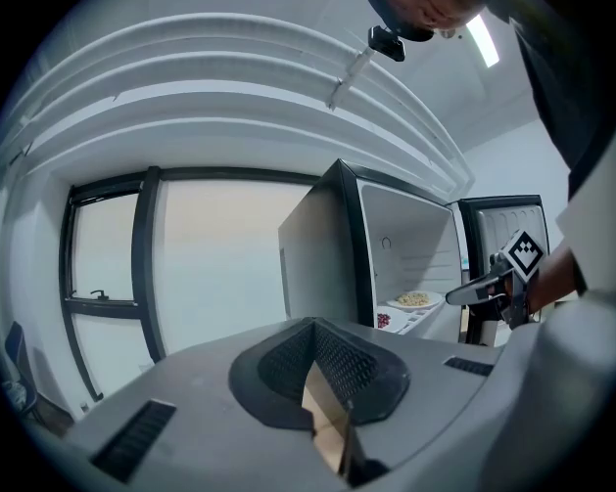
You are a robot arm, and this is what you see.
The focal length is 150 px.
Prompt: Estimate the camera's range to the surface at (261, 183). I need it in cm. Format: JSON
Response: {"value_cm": 99.1}

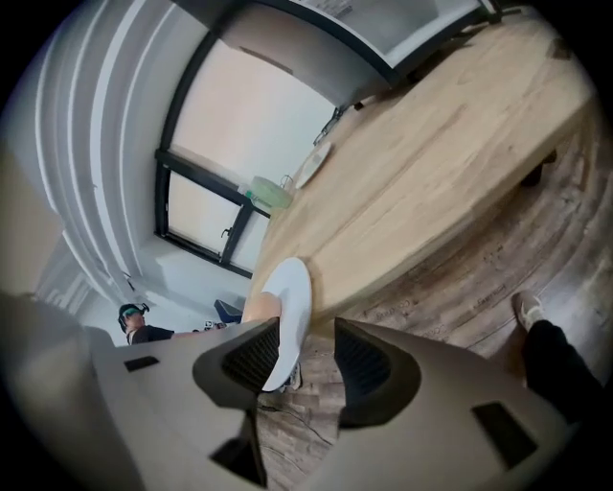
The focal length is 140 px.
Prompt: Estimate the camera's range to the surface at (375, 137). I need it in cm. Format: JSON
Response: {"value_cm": 15.8}

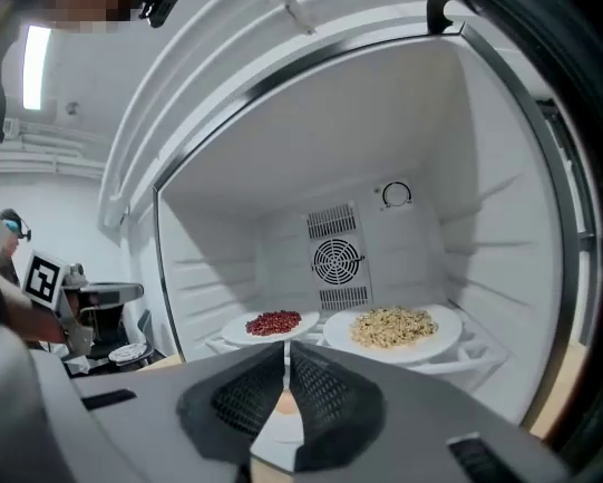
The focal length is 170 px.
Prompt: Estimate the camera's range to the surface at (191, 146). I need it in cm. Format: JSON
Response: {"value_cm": 16.1}

